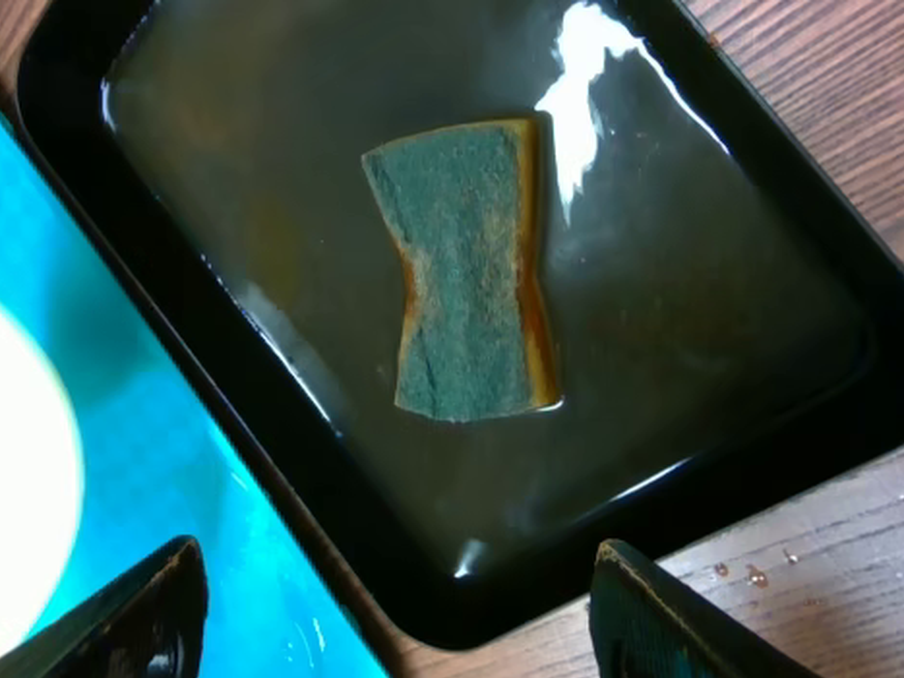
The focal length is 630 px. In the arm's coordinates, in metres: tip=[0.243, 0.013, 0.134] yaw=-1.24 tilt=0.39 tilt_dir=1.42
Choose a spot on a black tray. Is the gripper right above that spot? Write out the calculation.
Black tray: pixel (893, 369)
Spot straight below the gripper: (523, 371)
Offset right in the picture ≈ 0.101 m
Offset up in the picture ≈ 0.010 m
Picture right, in the arm's axes = (cos(yaw), sin(yaw)) = (cos(-1.24), sin(-1.24)) = (0.325, -0.946)
Picture up, in the arm's axes = (-sin(yaw), cos(yaw)) = (0.946, 0.325)
Move = offset right × picture right + offset up × picture up = 0.101 × (0.325, -0.946) + 0.010 × (0.946, 0.325) = (0.042, -0.092) m
Target = tip + move = (0.243, 0.013) + (0.042, -0.092) = (0.285, -0.079) m
Distance to move = √(0.042² + (-0.092)²) = 0.101 m
Lined up (within 0.02 m)? 0.101 ≥ 0.02, so no
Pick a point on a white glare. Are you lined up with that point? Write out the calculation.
White glare: pixel (585, 70)
Spot straight below the gripper: (523, 371)
Offset right in the picture ≈ 0.011 m
Offset up in the picture ≈ 0.093 m
Picture right, in the arm's axes = (cos(yaw), sin(yaw)) = (cos(-1.24), sin(-1.24)) = (0.325, -0.946)
Picture up, in the arm's axes = (-sin(yaw), cos(yaw)) = (0.946, 0.325)
Move = offset right × picture right + offset up × picture up = 0.011 × (0.325, -0.946) + 0.093 × (0.946, 0.325) = (0.092, 0.020) m
Target = tip + move = (0.243, 0.013) + (0.092, 0.020) = (0.335, 0.033) m
Distance to move = √(0.092² + 0.020²) = 0.094 m
Lined up (within 0.02 m)? 0.094 ≥ 0.02, so no
